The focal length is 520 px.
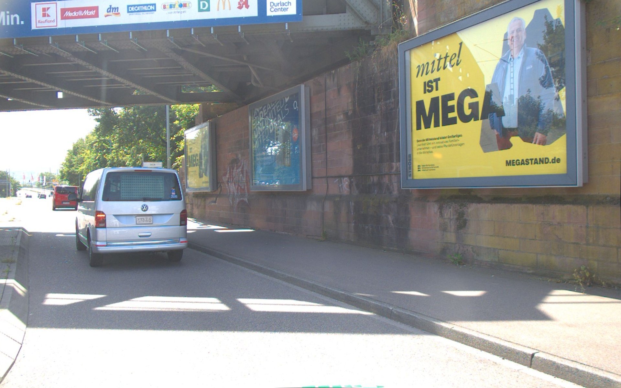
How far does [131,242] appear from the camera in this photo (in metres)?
9.73

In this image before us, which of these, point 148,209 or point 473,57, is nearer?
point 473,57

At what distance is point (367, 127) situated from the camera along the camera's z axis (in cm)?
1212

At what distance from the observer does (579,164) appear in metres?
7.64

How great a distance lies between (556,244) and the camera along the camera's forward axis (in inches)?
310

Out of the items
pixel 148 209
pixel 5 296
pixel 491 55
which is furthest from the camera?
pixel 148 209

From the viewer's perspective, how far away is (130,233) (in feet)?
31.8

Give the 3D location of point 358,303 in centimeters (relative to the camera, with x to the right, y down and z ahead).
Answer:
(58, 145, 702)

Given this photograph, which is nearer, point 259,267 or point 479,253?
point 479,253

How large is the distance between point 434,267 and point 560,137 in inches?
117

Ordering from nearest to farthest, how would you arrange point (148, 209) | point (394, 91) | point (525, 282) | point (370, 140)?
point (525, 282) → point (148, 209) → point (394, 91) → point (370, 140)

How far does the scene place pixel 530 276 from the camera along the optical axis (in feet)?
26.4

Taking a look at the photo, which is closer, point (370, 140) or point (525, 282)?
point (525, 282)

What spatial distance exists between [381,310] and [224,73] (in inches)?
519

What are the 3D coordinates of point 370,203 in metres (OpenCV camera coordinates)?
(1.26, 0.28, 11.93)

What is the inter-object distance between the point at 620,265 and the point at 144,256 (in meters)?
7.90

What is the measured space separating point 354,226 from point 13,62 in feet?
40.6

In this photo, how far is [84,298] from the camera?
7470mm

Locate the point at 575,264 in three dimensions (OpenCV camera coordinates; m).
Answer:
(3.79, 1.02, 7.61)

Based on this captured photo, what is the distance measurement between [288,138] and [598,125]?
29.4 ft

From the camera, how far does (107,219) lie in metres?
9.54

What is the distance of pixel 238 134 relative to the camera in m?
19.0

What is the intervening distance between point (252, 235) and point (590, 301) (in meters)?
11.0
